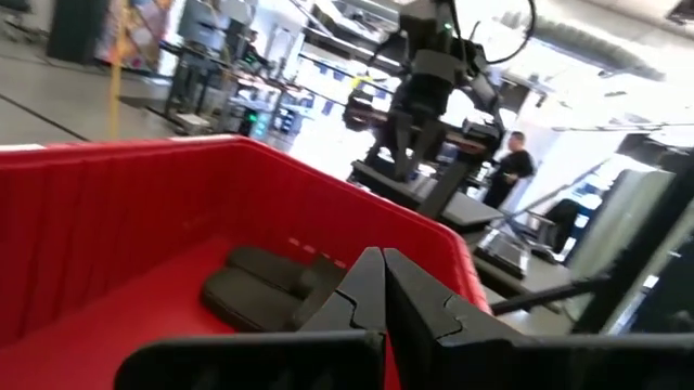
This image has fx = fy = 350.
Find the distance between the surface at column 672, row 73 and the camera.
Options: 2.23 m | 3.37 m
3.37 m
Which of these is closer to the viewer: the surface at column 552, row 206 or the surface at column 259, row 270?
Options: the surface at column 259, row 270 | the surface at column 552, row 206
the surface at column 259, row 270
The surface at column 490, row 196 and the surface at column 94, row 144: distance?
Options: 4.11 m | 2.38 m
4.11 m
Depth-wise, which is further back, the surface at column 236, row 99 or the surface at column 510, row 260?
Options: the surface at column 510, row 260 | the surface at column 236, row 99
the surface at column 236, row 99
Say whether the surface at column 94, row 144 sits closer to the lens than the surface at column 490, row 196 does.
Options: No | Yes
Yes
